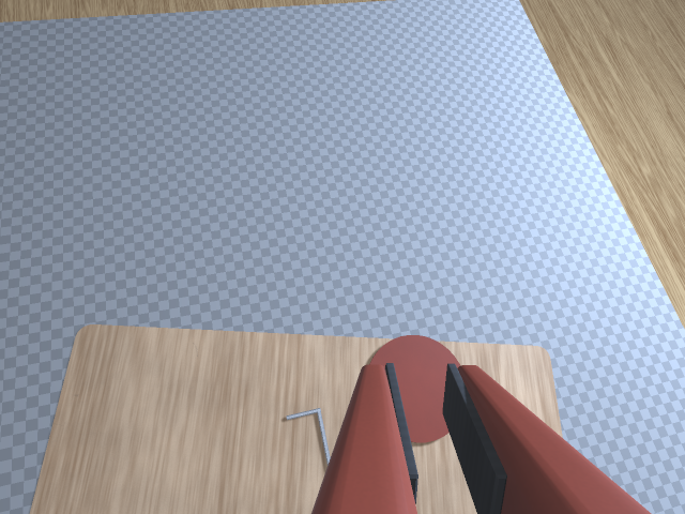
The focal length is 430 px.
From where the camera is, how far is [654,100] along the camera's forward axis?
1.446 meters

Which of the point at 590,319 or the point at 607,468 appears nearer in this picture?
the point at 607,468

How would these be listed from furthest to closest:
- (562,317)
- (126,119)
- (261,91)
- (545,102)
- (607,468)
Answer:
1. (545,102)
2. (261,91)
3. (126,119)
4. (562,317)
5. (607,468)

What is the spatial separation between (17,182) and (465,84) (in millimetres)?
504

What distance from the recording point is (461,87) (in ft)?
1.754

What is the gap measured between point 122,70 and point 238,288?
0.293 meters

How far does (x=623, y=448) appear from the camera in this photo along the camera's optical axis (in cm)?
39.3

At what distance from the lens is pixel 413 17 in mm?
571

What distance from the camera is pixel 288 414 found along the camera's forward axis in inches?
14.61

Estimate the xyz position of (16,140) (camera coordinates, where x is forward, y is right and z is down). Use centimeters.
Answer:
(44.0, -33.1, -11.8)

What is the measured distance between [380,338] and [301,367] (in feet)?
0.255

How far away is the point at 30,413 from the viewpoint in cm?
35.0

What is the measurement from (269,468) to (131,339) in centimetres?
16.2

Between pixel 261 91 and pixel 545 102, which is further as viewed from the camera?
pixel 545 102

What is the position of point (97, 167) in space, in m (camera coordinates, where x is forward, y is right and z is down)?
(0.439, -0.248, -0.091)

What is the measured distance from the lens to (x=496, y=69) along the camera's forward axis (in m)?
0.553

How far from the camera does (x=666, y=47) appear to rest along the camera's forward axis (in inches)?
61.12
